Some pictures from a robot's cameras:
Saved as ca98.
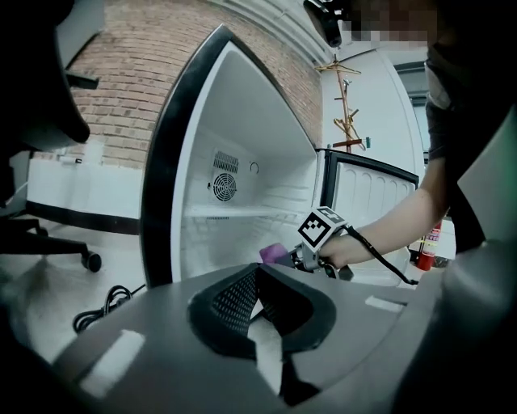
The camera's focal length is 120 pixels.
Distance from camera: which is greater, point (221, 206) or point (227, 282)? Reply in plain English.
That's point (221, 206).
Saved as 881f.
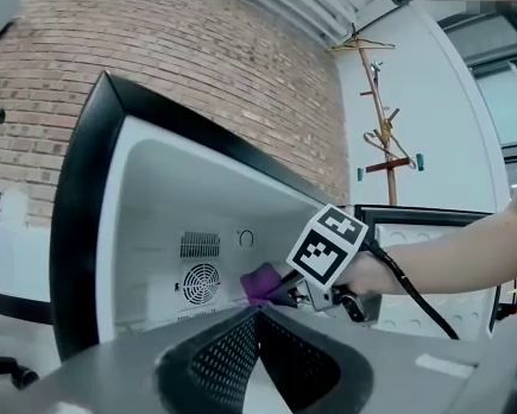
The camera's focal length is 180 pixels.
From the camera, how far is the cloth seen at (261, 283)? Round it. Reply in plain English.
That's 32 cm.
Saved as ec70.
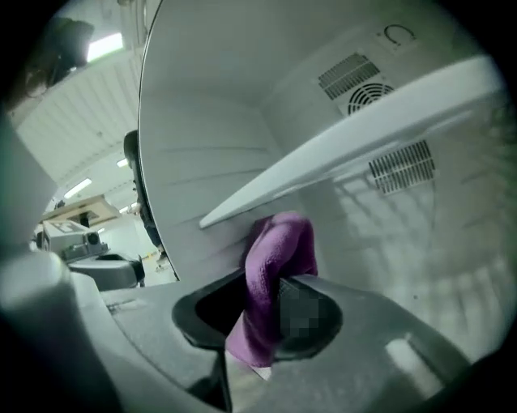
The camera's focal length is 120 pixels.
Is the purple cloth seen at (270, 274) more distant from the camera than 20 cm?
no
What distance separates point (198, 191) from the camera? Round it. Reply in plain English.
The camera is 13 cm from point (198, 191).
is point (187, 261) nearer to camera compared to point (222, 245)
yes
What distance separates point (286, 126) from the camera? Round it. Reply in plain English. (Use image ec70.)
Depth: 19 cm.
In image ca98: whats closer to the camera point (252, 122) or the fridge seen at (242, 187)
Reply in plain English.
Looks like point (252, 122).
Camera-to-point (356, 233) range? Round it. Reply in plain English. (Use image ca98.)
18 cm from the camera.
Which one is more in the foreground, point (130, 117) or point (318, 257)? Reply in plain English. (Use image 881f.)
Should be point (130, 117).
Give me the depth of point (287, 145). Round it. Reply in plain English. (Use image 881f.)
Maybe 109 cm.
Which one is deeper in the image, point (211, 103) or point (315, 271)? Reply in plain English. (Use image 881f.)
Point (211, 103) lies farther out.
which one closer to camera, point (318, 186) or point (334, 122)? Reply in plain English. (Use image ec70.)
Point (334, 122) is nearer.
